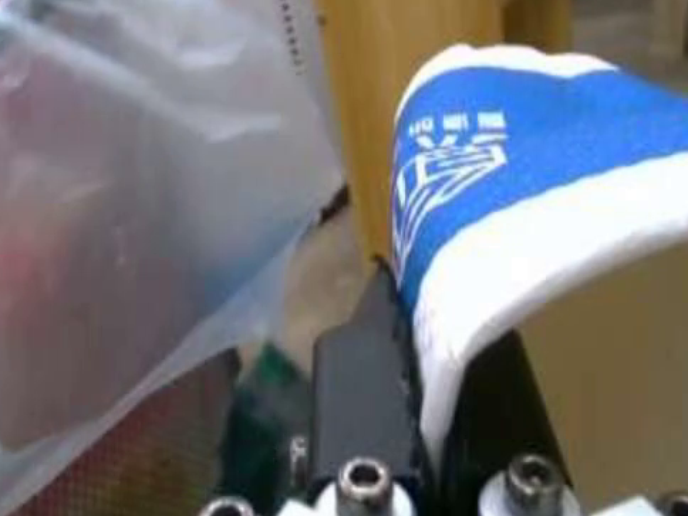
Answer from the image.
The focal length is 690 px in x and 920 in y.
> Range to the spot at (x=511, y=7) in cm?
92.4 cm
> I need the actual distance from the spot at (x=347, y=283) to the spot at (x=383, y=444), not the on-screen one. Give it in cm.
91.4 cm
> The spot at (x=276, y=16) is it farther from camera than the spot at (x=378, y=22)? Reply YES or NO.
YES
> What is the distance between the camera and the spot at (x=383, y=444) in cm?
9.7 cm
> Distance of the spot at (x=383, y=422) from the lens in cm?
10.1 cm
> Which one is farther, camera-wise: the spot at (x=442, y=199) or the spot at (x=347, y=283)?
the spot at (x=347, y=283)
